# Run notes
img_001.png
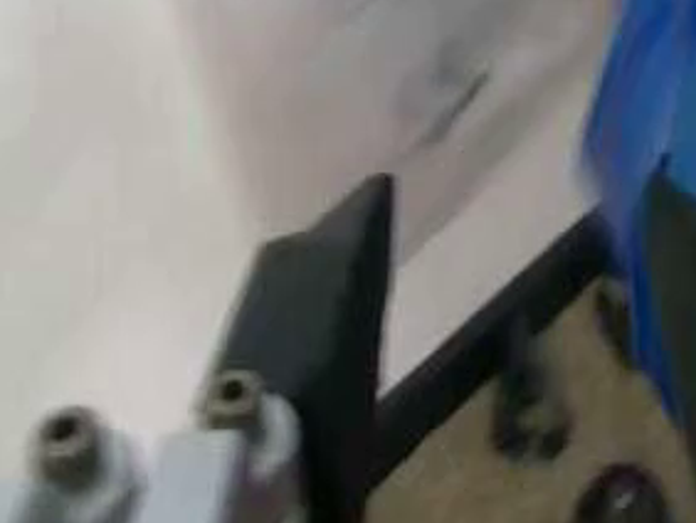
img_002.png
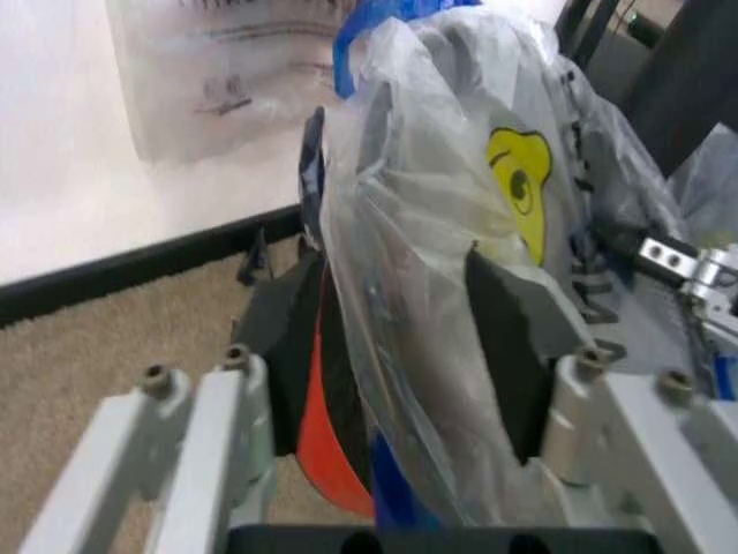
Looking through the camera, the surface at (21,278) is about 42.7 centimetres away.
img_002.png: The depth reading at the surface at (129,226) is 46.1 centimetres.
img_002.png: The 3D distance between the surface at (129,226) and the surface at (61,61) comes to 16.8 centimetres.
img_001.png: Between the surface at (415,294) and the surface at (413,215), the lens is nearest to the surface at (413,215).
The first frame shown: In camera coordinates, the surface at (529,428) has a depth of 51.7 centimetres.
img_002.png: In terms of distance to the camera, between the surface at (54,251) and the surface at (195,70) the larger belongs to the surface at (54,251).
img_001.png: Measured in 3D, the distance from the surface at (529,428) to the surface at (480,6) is 25.6 centimetres.
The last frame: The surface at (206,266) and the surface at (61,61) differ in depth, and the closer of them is the surface at (61,61).
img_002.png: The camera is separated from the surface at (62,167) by 37.8 centimetres.
